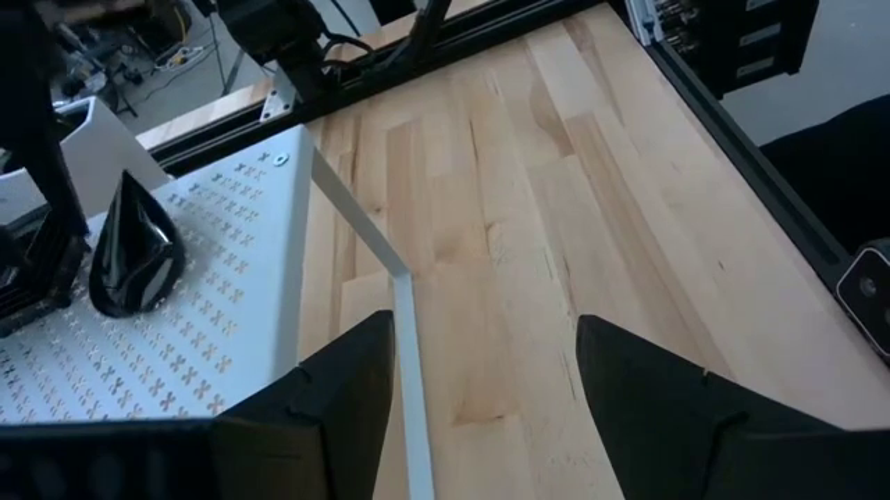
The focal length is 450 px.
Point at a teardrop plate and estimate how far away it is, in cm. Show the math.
Position in the image: (132, 250)
Edge pixels: (118, 317), (159, 203)
Size in pixels = √((159 - 118)² + (317 - 203)²) = 121 px
Physical size ≈ 5.8 cm
Depth = focal length · physical size / size in pixels = 450 · 5.8 / 121 = 21.6 cm
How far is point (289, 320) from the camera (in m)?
0.179
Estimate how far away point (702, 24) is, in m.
0.531
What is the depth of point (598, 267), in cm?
31.1
